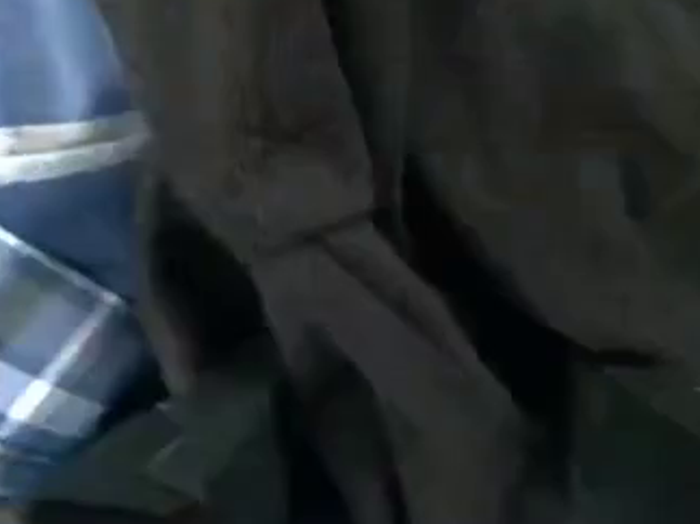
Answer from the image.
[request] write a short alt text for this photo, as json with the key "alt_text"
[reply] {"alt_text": "blurry close-up of rumpled dark fabric with blue and white cloth at the left edge"}
[request] Estimate the distance between the camera and point (x=397, y=405). No need to be exact.
[reply] Approx. 9 cm.
[request] Give me the depth of the black garment seen at (x=549, y=100). No need to be exact.
[reply] Approx. 9 cm.
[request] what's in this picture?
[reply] it's a dim, blurry close-up of crumpled dark cloth, with some blue and white fabric, partly plaid, along the left side.
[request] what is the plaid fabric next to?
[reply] it's next to the dark, rumpled cloth.
[request] How far is point (x=454, y=347) away from the black garment seen at (x=549, y=100)? No need to be exact.
[reply] Approx. 4 cm.
[request] Say how far point (x=321, y=325) is from the black cloth seen at (x=395, y=341). No need to be exact.
[reply] Approx. 1 cm.
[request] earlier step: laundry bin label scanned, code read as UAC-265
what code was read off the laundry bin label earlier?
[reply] the code read off the label was UAC-265.
